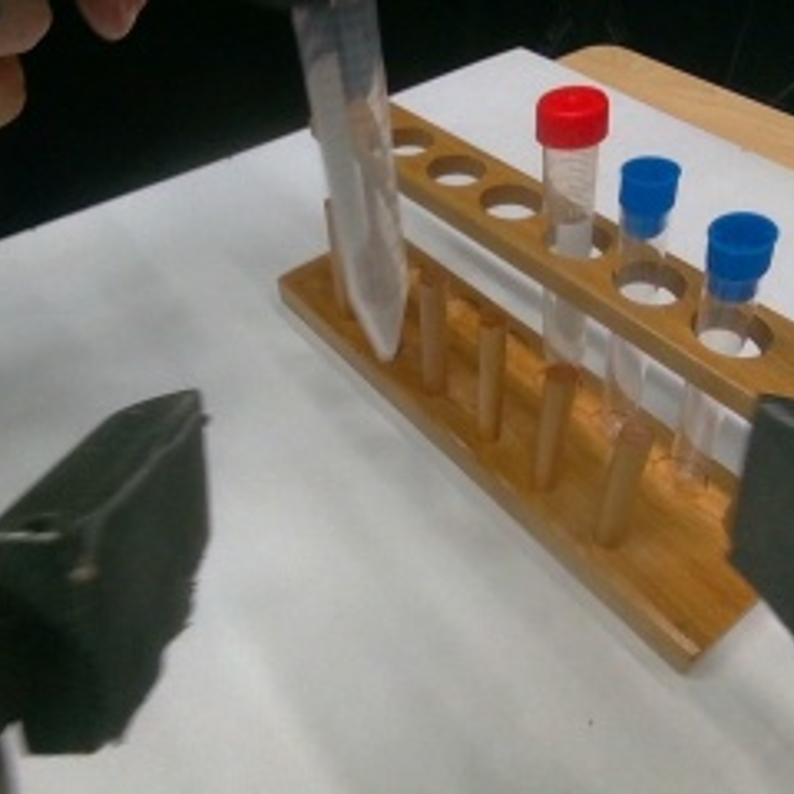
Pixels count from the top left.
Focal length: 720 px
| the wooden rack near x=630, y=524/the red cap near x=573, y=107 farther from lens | The wooden rack |
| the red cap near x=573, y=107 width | 0.020 meters |
